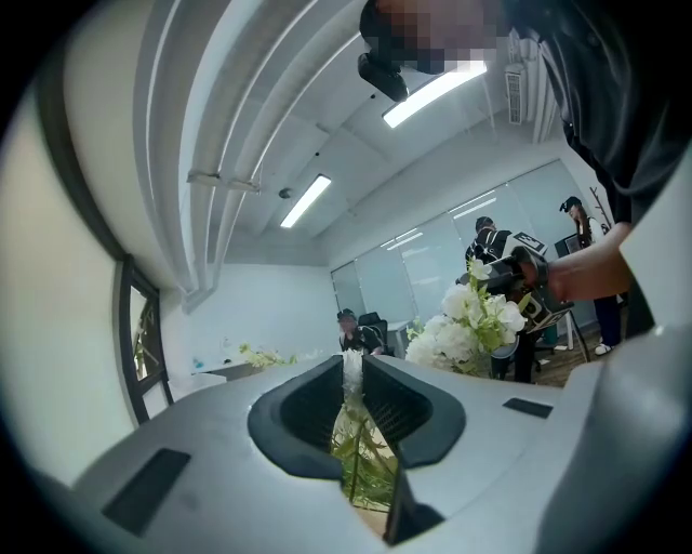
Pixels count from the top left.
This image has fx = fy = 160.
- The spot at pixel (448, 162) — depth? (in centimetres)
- 214.8 cm or so.
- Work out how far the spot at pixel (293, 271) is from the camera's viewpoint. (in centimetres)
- The depth is 351.8 cm.
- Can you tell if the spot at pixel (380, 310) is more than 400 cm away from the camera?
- no
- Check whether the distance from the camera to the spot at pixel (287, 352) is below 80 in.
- no
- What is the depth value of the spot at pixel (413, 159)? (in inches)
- Roughly 93.7 in.
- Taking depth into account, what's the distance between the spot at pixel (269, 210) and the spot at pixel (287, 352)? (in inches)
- Straight line: 102.0 in.
